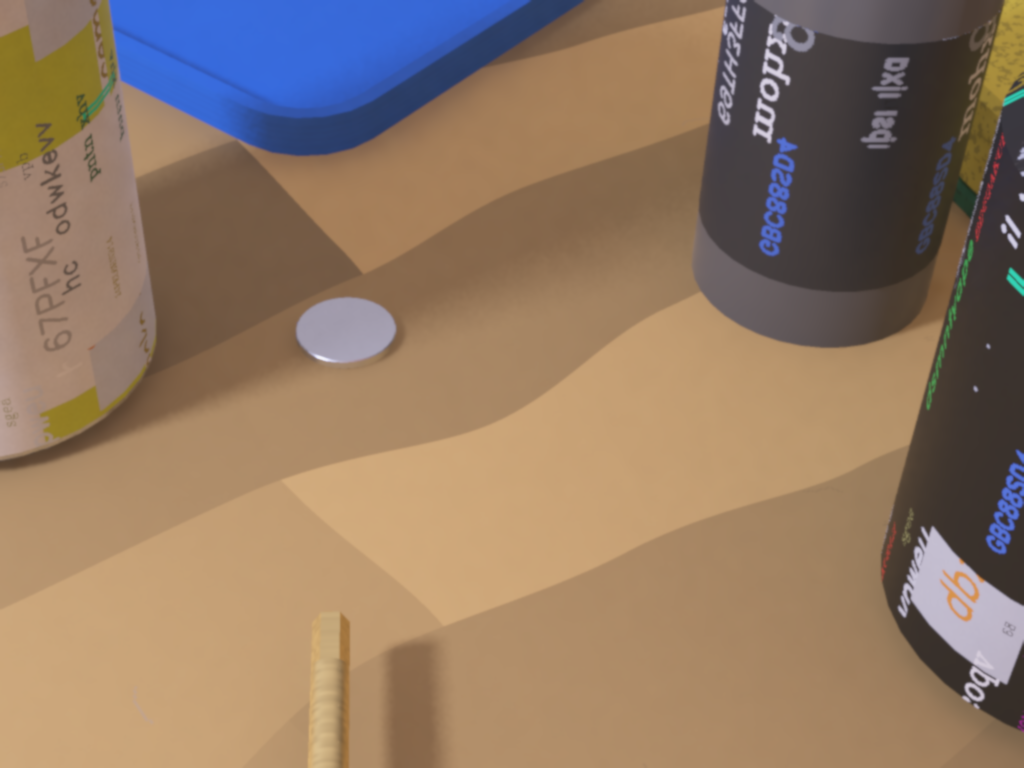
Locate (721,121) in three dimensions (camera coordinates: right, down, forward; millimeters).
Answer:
(42, -52, 325)

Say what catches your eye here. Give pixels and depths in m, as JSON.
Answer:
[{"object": "coin", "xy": [346, 333], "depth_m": 0.335}]

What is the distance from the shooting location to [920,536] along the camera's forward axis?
0.866 feet

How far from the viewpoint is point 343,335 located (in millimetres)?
335

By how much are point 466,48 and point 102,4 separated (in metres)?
0.146

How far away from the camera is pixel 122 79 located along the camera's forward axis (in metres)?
0.406

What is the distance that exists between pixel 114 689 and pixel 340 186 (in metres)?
0.146

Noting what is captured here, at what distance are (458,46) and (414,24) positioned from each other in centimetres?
2.7

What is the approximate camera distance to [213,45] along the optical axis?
415 mm

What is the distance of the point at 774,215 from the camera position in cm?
32.3

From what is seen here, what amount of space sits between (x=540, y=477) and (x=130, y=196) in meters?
0.092

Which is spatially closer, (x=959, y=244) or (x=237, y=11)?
(x=959, y=244)

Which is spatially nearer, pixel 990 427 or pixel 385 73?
pixel 990 427

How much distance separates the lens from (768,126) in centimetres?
31.2

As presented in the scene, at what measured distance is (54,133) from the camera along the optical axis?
10.58 inches

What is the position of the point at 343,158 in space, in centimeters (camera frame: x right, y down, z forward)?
(-4.0, -5.3, 38.5)

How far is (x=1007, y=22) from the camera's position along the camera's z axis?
382 mm
